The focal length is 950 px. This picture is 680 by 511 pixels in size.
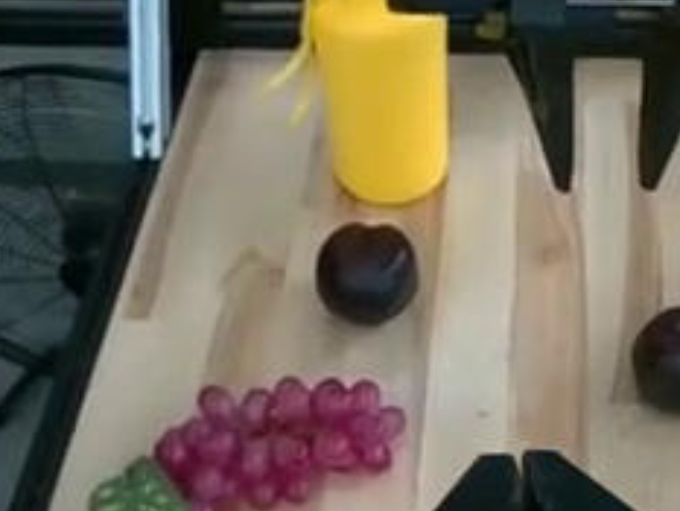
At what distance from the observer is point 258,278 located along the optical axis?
57.4 centimetres

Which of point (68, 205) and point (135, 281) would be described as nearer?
point (135, 281)

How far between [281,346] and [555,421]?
15.9 centimetres

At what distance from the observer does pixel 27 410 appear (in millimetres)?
1548

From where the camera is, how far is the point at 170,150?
25.72 inches

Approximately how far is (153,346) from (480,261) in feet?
0.64

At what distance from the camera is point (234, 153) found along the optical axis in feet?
2.12

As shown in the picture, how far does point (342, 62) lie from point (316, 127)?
0.14m

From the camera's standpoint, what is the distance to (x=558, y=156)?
16.16 inches

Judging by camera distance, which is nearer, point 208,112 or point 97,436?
point 97,436

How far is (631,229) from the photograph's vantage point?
567 millimetres

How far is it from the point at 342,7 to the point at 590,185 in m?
0.20

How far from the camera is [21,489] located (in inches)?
19.75

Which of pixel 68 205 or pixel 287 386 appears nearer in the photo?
pixel 287 386

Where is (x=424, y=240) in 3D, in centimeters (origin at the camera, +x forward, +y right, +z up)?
(57.8, 5.3, 0.8)

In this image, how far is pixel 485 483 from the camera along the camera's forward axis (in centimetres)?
9.4

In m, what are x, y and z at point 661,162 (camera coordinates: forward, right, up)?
(0.413, 0.143, 0.041)
